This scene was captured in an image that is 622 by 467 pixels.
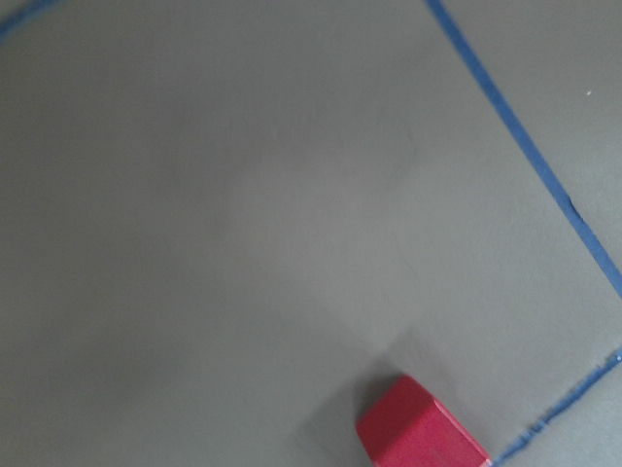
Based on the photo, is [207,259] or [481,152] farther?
[481,152]

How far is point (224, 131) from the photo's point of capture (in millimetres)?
281

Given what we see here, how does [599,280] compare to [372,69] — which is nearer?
[372,69]

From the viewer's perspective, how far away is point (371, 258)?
293mm

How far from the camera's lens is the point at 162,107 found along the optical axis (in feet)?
0.907

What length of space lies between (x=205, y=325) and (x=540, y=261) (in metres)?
0.226

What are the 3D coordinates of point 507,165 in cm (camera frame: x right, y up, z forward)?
(13.2, 4.7, 30.4)

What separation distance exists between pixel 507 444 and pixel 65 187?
0.329 m

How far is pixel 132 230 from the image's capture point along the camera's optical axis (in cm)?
27.5

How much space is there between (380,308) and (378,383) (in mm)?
49

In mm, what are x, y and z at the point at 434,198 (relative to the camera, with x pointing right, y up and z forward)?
(81, 25, 298)

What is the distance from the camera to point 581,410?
0.312 meters

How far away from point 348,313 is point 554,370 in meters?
0.150

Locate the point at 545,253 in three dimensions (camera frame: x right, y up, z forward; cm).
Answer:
(15.9, -1.2, 30.8)

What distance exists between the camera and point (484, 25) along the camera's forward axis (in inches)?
11.85

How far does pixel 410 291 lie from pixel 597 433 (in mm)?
169

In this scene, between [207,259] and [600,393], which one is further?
[600,393]

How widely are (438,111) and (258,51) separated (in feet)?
0.403

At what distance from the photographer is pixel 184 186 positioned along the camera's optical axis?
27.8 centimetres

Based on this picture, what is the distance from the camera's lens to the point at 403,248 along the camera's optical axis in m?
0.296

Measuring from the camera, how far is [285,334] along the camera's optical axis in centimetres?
28.6
